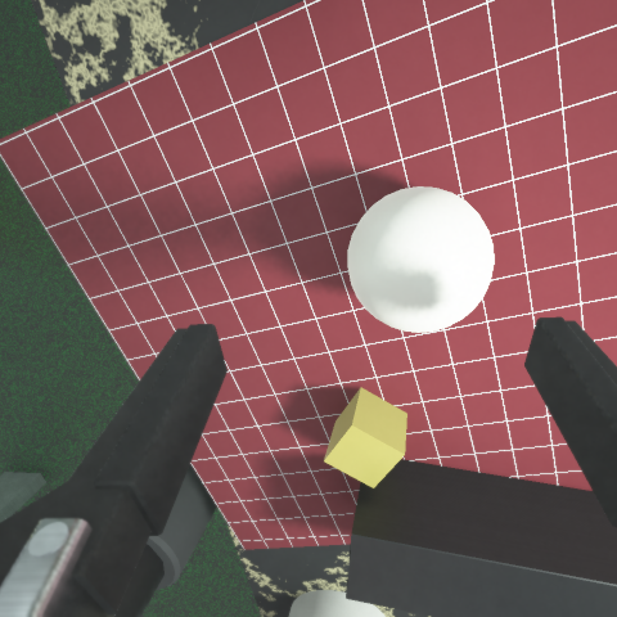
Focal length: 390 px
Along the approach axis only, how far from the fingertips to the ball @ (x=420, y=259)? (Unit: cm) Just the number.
3.3
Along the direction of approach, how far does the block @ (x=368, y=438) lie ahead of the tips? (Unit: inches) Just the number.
1.8
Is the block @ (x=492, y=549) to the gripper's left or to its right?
right
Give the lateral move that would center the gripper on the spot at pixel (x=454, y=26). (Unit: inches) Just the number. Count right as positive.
+1.2
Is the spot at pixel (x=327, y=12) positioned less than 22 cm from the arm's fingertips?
Yes
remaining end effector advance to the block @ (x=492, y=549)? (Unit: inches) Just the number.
0.5
